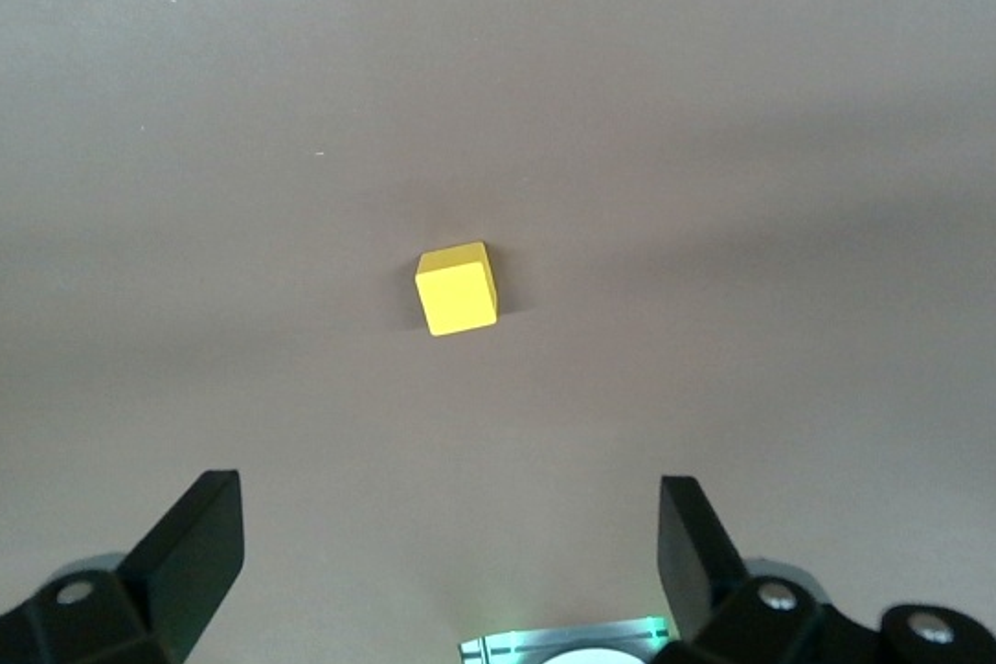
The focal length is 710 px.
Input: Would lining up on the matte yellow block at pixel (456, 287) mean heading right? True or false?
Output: false
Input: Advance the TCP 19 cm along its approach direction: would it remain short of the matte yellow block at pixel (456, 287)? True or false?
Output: true
